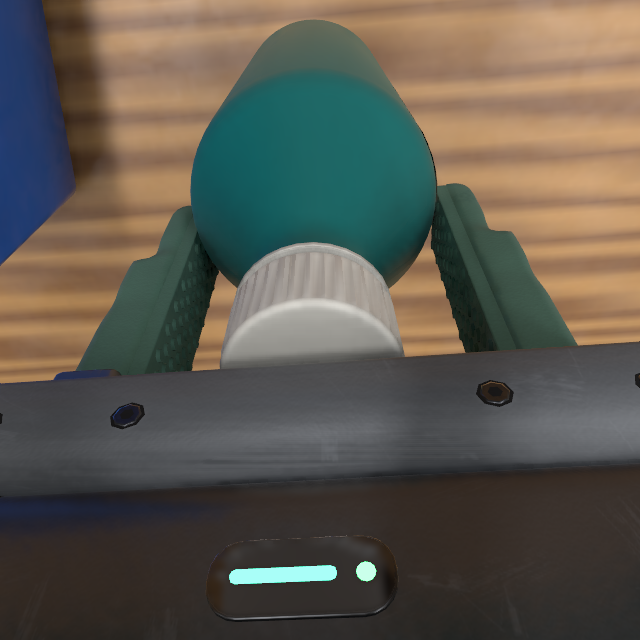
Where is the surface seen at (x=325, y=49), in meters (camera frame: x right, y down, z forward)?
(0.002, -0.081, 0.160)

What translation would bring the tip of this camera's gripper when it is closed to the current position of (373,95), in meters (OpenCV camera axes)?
(0.012, -0.025, -0.034)

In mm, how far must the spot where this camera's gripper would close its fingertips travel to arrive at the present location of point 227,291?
301

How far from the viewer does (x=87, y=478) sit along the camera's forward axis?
66 mm

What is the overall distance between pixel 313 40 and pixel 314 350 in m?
0.137

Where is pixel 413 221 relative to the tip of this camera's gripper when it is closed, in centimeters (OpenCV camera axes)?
(2.2, 0.5, -3.3)

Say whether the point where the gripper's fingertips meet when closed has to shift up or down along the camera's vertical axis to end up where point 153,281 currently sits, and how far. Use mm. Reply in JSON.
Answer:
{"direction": "down", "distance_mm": 20}

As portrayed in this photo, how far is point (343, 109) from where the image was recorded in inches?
4.78

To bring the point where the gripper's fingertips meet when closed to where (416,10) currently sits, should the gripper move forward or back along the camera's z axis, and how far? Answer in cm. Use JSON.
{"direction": "forward", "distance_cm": 17.6}

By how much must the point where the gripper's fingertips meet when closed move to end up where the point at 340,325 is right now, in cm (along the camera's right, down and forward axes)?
(0.2, 3.0, -8.2)

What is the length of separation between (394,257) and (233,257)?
0.037m

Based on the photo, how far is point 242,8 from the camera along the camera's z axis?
336mm

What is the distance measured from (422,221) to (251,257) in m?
0.048

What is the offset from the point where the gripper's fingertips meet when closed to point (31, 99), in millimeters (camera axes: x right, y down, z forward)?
(-175, -105, 161)

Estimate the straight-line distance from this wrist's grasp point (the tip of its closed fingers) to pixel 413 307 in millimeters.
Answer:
312

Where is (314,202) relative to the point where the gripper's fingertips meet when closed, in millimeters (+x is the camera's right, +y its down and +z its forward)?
(-2, 5, -53)

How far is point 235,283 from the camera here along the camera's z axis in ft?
0.446

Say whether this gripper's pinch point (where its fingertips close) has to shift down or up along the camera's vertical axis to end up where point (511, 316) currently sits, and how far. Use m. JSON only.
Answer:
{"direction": "down", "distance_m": 0.028}

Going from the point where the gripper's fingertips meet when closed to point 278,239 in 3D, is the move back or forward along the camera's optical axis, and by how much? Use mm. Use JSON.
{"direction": "back", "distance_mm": 57}

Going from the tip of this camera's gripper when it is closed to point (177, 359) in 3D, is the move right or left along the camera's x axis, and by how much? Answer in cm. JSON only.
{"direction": "left", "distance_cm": 3.3}
